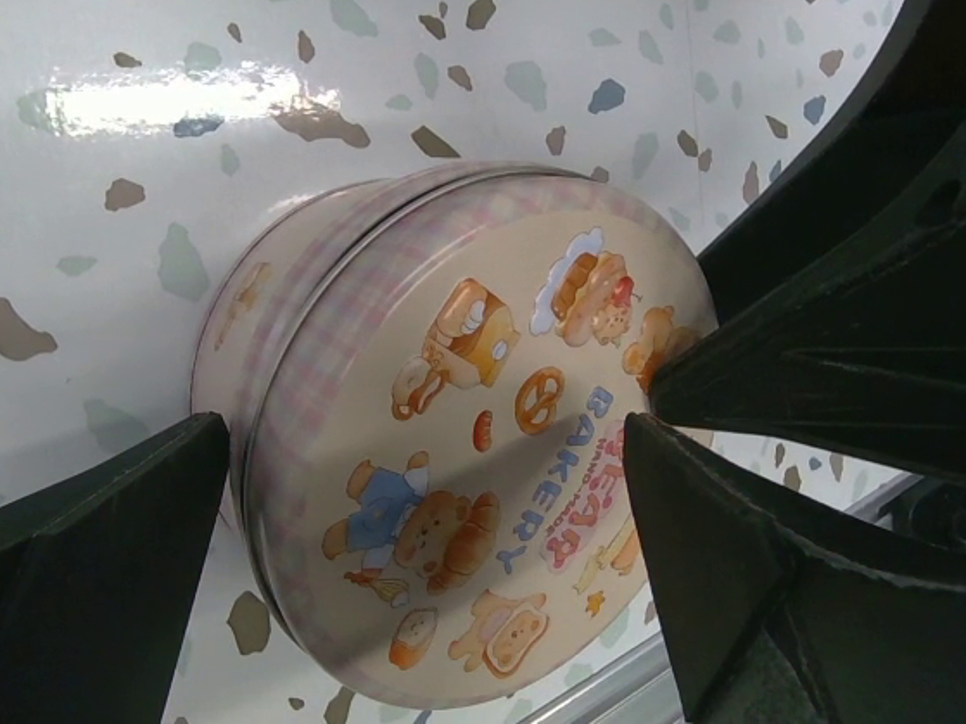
Looking through the camera, the round lid at (441, 529) is about fifteen centimetres away.
